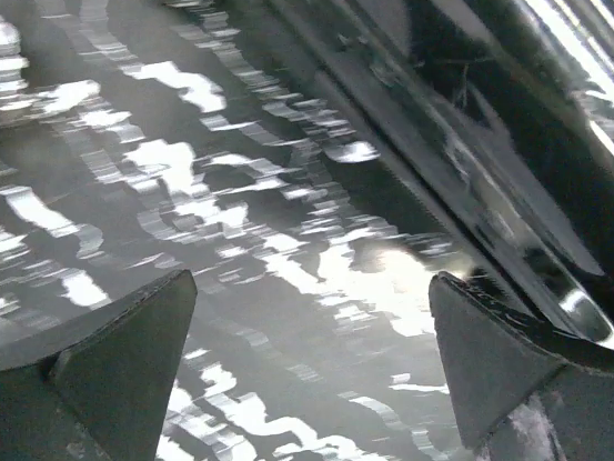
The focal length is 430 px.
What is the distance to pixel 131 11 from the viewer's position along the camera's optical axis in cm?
28.8

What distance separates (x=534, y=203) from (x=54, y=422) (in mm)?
279

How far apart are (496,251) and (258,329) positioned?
0.580 ft

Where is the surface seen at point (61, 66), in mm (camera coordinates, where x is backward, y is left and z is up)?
(-303, 172, 115)

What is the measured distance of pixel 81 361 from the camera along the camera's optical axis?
0.08 meters

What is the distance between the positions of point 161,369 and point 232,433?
0.26 m

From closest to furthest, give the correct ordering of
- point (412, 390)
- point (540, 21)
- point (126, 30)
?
point (540, 21), point (126, 30), point (412, 390)

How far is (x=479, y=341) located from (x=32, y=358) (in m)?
0.10

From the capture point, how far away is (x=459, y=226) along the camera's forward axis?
0.28m

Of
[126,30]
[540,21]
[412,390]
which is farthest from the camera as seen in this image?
[412,390]

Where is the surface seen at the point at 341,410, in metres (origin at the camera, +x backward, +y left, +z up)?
(-0.326, -0.026, -0.136)

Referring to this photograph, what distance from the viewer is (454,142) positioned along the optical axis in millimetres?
273

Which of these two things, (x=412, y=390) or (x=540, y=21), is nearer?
(x=540, y=21)

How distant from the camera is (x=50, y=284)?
0.34 meters

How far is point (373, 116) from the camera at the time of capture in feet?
0.91

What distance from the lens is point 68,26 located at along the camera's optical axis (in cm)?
29.6

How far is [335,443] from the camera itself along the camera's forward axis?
0.33 metres

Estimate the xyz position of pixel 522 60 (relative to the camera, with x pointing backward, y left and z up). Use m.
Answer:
(-0.256, -0.130, 0.103)

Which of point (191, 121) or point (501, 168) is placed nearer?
point (501, 168)

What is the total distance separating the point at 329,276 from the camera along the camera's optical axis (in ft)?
1.00

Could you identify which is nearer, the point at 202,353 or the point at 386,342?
the point at 386,342

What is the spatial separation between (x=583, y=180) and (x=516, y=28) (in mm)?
102

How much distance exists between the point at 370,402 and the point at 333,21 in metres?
0.27
